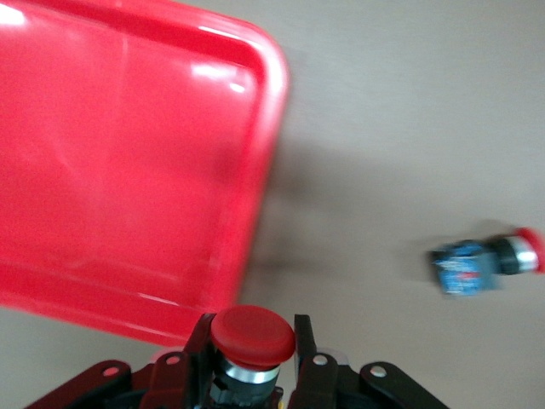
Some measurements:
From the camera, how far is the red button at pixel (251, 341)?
~133 mm

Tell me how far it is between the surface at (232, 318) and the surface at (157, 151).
~172 mm

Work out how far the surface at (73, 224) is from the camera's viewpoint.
~288 mm

